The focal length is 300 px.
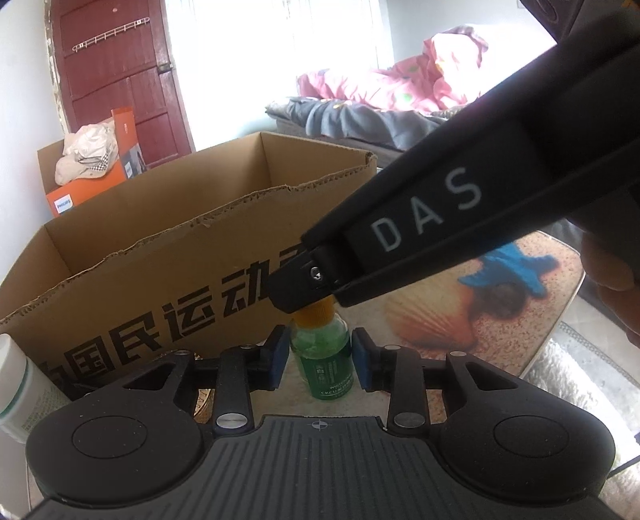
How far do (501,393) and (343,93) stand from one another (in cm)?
96.9

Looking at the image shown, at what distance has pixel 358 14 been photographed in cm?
168.9

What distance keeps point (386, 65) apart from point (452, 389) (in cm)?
260.6

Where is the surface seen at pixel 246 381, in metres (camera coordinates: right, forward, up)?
(-0.023, 0.083, -0.035)

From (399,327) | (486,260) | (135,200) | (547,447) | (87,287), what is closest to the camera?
(547,447)

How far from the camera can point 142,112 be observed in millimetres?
1454

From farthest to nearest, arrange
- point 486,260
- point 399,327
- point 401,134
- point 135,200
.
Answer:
point 401,134
point 135,200
point 486,260
point 399,327

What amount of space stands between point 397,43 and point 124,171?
7.284 feet

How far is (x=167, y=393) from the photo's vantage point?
6.7 centimetres

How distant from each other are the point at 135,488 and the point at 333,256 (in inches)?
2.82

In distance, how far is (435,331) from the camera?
19.9cm

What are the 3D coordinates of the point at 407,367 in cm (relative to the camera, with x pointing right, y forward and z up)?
(2.8, 9.0, -3.3)

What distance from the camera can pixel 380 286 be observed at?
0.243 ft

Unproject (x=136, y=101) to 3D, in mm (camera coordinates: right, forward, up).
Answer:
(-1146, 1397, 1012)

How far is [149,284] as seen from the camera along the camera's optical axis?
0.468 feet

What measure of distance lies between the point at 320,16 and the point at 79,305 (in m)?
2.330

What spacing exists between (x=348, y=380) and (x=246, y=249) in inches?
3.62

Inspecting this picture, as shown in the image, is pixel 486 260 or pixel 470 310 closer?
pixel 470 310

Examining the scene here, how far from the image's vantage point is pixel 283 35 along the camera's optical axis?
1.586 m

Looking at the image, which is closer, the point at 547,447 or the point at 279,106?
the point at 547,447

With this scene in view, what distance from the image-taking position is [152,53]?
50.33 inches

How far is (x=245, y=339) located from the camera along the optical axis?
0.662ft

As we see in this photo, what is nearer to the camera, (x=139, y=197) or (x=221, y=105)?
(x=139, y=197)
